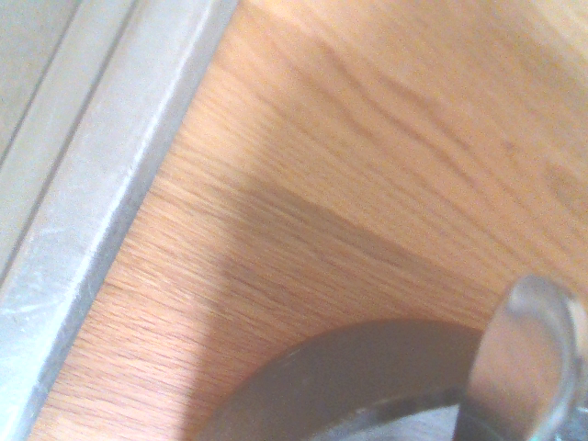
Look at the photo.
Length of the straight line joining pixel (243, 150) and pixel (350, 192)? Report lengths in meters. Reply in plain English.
The Euclidean distance from pixel (243, 150) to pixel (350, 192) measures 0.039 m.
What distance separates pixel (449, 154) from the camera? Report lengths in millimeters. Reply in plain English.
Along the camera's viewing axis, pixel (449, 154) is 194 mm out.
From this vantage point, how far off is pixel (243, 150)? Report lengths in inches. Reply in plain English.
The camera sees pixel (243, 150) at a depth of 7.3 in.
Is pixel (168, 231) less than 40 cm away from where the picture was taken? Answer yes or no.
yes
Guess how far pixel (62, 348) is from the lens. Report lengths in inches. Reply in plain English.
Pixel (62, 348) is at a depth of 7.0 in.
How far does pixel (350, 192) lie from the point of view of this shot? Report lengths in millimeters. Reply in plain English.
Pixel (350, 192) has a depth from the camera of 191 mm.
